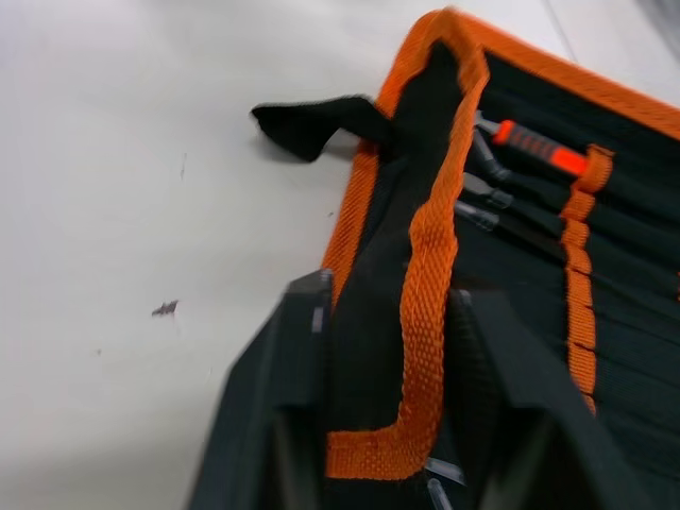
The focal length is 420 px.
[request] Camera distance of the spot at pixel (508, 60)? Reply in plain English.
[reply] The depth is 173 mm.
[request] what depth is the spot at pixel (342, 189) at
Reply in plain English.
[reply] 160 mm.
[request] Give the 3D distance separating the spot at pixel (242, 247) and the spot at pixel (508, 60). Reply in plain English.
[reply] I'd say 133 mm.
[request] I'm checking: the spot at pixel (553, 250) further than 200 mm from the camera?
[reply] nope
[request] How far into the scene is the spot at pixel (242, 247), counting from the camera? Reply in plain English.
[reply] Maybe 136 mm.
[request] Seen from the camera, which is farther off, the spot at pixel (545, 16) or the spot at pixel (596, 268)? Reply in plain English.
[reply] I think the spot at pixel (545, 16).
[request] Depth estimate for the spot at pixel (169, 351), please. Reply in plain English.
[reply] Maybe 115 mm.
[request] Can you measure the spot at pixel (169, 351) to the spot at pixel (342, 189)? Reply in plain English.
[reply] The distance is about 83 mm.
